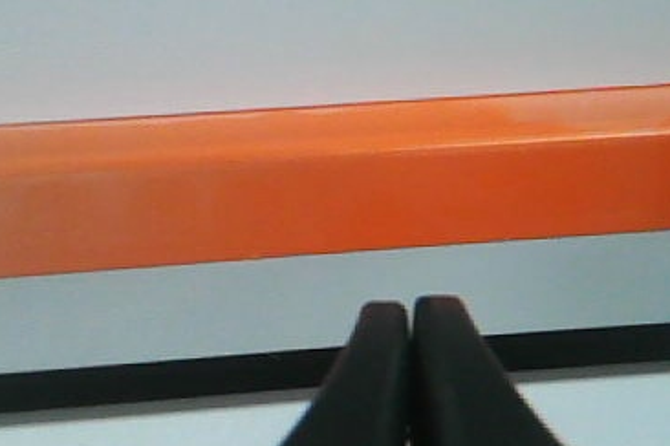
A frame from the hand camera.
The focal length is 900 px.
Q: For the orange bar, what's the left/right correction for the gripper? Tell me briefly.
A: 53mm to the left, more or less.
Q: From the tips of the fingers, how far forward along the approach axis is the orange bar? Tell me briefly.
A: 53mm from the fingertips.
